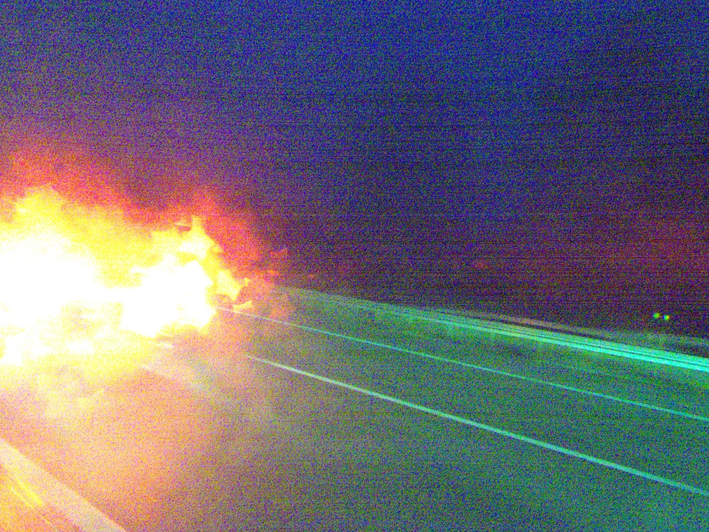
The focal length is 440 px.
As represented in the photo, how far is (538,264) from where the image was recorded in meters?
23.9

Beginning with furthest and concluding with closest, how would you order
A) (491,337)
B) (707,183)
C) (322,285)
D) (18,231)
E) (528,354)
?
(322,285) > (491,337) > (528,354) > (18,231) > (707,183)

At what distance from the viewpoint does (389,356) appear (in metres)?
8.85

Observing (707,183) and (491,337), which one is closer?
(707,183)

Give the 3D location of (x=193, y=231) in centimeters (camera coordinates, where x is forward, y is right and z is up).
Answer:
(408, -146, 30)

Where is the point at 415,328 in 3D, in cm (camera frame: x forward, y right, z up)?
(1402, 200, -194)

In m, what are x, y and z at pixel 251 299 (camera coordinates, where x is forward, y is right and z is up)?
(17.62, -4.09, -1.28)

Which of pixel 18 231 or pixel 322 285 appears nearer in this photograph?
pixel 18 231

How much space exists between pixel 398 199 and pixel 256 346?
1431 inches

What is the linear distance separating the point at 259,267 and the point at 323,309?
39.0 feet

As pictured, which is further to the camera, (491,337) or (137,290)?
(491,337)

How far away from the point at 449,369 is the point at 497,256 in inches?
733

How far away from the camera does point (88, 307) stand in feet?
11.6

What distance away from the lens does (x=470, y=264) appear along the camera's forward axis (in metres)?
26.4

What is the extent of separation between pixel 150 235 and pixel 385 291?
15.9 m

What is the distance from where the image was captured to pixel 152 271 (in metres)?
3.71

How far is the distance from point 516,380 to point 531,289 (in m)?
17.5

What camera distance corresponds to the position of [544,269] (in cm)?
2318

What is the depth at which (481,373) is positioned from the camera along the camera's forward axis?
8.53 m

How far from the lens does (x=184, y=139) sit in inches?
149

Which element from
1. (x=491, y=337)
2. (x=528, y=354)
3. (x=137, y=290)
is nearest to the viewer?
(x=137, y=290)

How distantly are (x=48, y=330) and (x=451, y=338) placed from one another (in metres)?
11.1

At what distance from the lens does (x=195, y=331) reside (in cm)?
417
